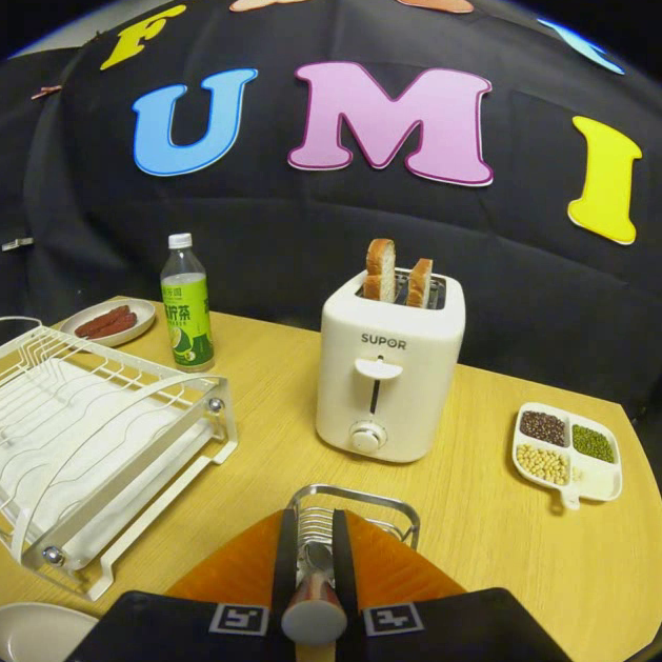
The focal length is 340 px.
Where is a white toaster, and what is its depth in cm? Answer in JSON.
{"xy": [387, 340], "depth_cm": 25.2}
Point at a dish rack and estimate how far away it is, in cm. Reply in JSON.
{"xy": [74, 424], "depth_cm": 32.8}
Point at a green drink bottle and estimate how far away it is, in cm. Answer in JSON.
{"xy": [181, 274], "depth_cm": 37.1}
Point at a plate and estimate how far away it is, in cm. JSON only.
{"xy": [139, 305], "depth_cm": 61.6}
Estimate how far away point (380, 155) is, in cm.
44.5
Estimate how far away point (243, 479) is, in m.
0.30
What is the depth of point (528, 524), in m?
0.25
